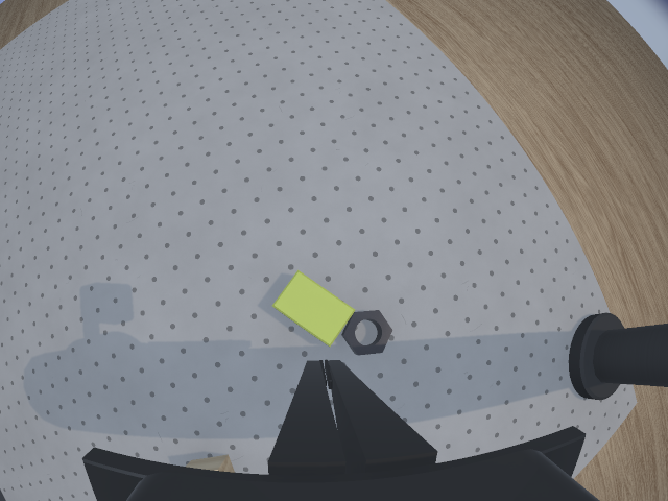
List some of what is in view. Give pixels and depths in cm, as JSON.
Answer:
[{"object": "nut", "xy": [380, 337], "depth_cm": 23.6}, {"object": "block", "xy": [313, 308], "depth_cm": 22.7}]

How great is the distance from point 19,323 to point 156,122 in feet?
0.855

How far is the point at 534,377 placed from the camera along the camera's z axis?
0.250 m

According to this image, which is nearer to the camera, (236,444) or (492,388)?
(236,444)

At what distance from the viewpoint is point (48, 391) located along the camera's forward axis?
20.8cm

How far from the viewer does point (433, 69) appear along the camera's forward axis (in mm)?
330

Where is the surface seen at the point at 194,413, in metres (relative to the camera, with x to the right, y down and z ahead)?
(-0.109, 0.131, 0.222)

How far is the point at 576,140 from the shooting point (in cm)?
127.7

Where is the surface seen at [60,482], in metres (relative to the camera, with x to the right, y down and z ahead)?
(-0.267, 0.234, 0.183)

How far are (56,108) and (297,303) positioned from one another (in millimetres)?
402

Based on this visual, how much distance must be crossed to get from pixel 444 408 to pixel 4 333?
1.459 feet

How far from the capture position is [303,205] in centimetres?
27.4

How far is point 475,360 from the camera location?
25.1 cm

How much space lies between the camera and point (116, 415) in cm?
21.3

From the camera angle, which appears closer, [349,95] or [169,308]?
[169,308]

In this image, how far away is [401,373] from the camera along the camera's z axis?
0.802 feet

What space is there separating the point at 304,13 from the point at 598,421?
59.6cm
